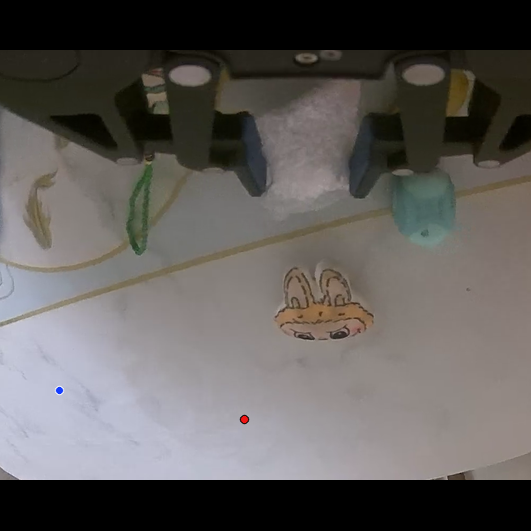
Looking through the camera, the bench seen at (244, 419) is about 11.0 inches away.
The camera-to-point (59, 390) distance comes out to 11.1 inches.
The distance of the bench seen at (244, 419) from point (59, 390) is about 6.0 inches.
